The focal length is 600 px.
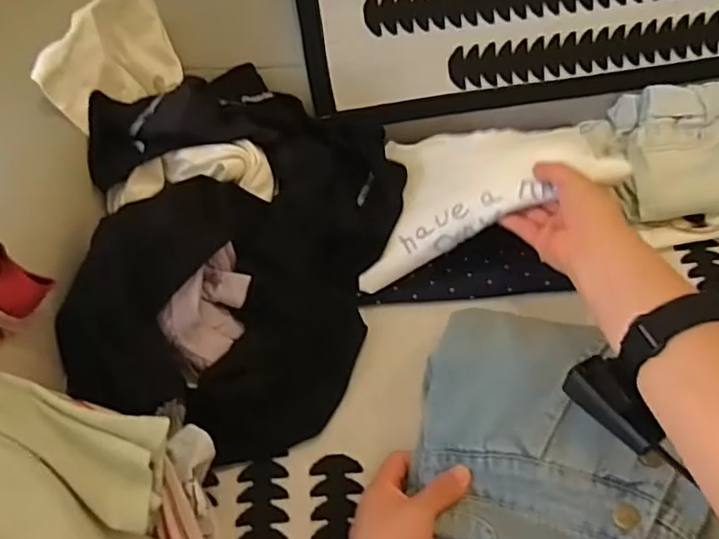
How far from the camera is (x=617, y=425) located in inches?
15.60

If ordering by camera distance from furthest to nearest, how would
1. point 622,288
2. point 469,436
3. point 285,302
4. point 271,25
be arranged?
point 271,25 > point 285,302 > point 469,436 > point 622,288

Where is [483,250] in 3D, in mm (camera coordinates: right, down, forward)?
(123, -19, 590)

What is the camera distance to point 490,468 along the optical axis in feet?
1.449

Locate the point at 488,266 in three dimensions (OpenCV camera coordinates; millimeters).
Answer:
(123, -3, 570)

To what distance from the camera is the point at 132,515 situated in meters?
0.409

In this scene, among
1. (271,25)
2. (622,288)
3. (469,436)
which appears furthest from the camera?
(271,25)

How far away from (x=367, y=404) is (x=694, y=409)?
10.46 inches

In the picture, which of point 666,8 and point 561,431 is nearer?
point 561,431

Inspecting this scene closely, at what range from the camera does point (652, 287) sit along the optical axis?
0.394 meters

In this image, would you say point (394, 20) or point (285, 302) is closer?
point (285, 302)

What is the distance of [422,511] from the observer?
42.1 centimetres

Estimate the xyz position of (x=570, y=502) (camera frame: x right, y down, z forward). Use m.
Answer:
(0.152, 0.167, 0.427)

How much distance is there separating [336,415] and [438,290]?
15.2 cm

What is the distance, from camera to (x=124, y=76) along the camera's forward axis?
1.999 feet

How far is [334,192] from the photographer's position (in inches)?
22.71

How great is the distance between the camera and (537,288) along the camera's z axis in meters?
0.561

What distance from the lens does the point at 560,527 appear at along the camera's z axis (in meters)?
0.427

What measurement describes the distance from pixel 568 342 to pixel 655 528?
14.0 centimetres

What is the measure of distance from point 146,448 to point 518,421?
0.269 meters

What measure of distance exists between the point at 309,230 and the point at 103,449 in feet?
0.848

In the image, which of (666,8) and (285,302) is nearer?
(285,302)

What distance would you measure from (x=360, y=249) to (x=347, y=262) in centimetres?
1.8
